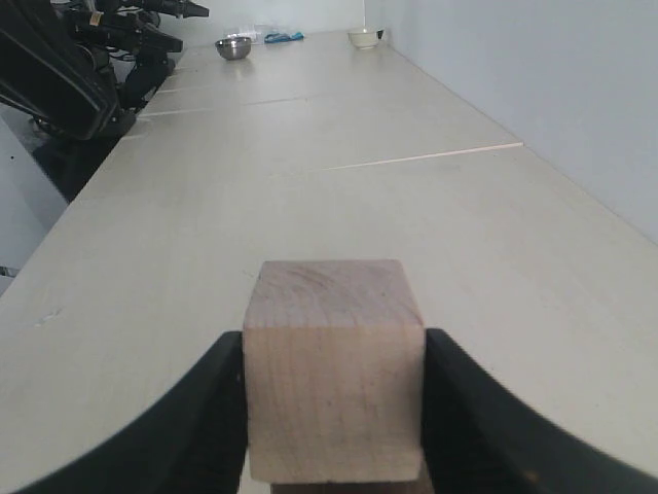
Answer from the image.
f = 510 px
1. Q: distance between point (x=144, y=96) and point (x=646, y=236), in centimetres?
roughly 138.5 centimetres
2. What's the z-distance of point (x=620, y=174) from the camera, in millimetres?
569 millimetres or so.
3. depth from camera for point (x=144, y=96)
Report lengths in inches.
Point (x=144, y=96) sits about 60.1 inches away.
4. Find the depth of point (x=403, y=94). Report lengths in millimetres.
Maybe 1087 millimetres.
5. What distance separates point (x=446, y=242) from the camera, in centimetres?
Looks like 56.6 centimetres.
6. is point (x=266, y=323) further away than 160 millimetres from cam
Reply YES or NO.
NO
